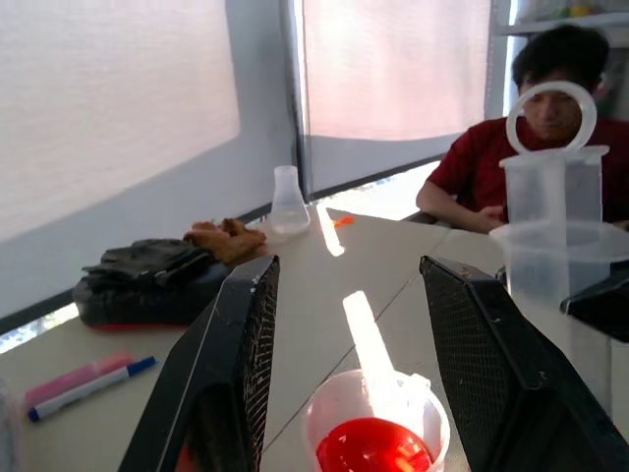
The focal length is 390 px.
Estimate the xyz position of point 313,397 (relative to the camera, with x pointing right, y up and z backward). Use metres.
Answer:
(-0.002, -0.122, -0.292)

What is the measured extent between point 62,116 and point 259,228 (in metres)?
0.44

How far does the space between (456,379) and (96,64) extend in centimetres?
90.9

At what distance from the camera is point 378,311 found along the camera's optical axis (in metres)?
0.55

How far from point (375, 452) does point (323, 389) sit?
5.9cm

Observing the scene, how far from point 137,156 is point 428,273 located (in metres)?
0.89

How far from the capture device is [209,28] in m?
0.94

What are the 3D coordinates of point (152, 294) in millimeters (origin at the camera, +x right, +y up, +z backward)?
(-220, -80, -527)

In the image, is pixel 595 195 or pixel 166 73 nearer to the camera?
pixel 595 195

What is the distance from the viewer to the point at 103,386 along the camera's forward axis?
436mm

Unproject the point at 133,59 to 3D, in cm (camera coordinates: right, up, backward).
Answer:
(-38.6, 37.5, -82.1)

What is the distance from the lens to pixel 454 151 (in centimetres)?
123.5

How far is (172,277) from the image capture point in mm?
532

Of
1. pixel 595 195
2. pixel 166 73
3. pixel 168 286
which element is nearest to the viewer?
pixel 595 195

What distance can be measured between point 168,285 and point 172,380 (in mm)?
497

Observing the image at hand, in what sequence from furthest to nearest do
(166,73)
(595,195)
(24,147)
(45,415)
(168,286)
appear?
(166,73) > (24,147) > (168,286) > (45,415) > (595,195)

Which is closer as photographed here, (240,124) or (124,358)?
(124,358)

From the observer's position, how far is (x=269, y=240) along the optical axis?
803mm

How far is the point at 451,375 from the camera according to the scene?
8.5 centimetres

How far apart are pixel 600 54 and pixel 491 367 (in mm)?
1258

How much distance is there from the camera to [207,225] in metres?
0.71

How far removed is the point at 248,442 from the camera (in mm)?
64
